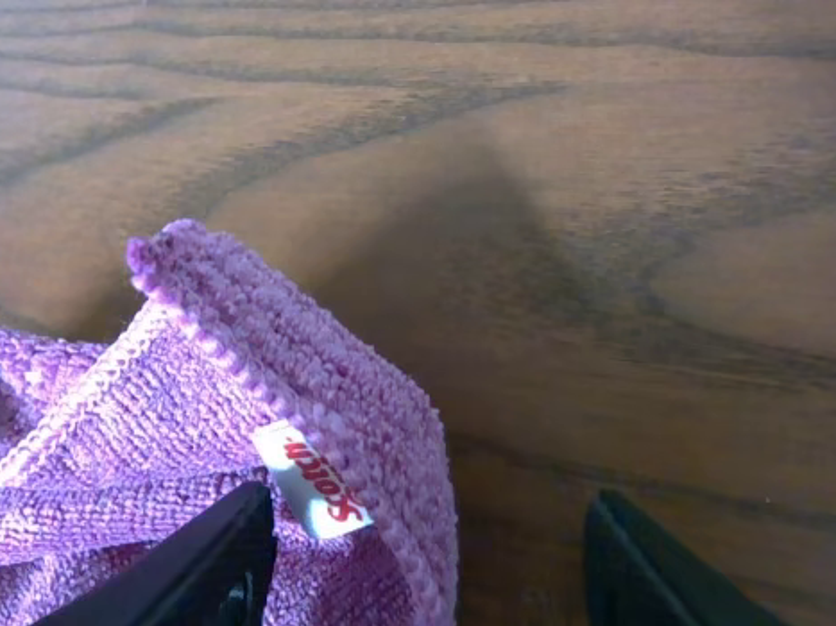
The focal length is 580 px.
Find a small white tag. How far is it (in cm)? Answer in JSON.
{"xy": [330, 512], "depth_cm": 9.1}
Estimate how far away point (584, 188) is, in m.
0.11
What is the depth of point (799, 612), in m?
0.09
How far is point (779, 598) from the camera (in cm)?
8.8
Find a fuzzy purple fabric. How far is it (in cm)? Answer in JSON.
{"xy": [86, 435], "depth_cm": 9.8}
